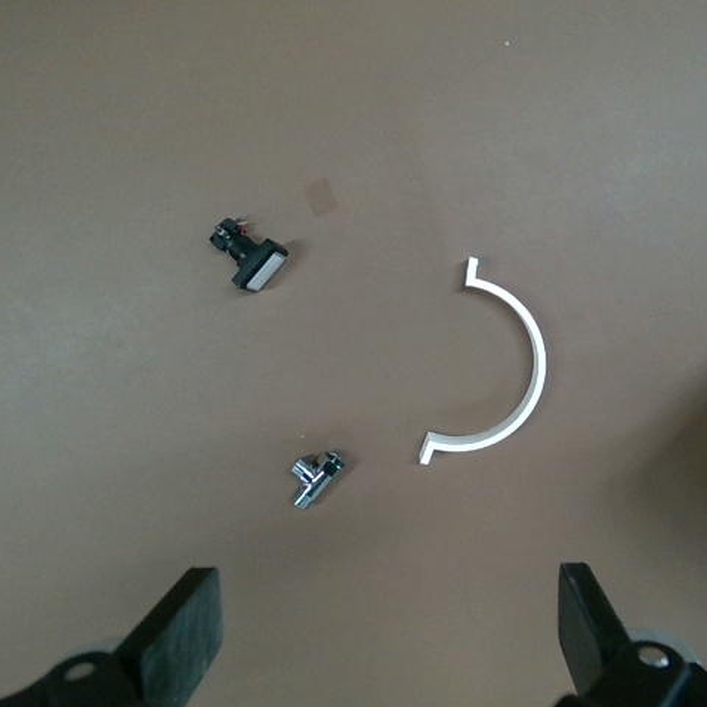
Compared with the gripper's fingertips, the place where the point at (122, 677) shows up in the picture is lower.
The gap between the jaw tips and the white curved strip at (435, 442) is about 0.363 metres.
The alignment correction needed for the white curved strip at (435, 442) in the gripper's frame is 0.016 metres to the right and 0.044 metres down.
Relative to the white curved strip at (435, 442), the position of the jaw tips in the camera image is lower.
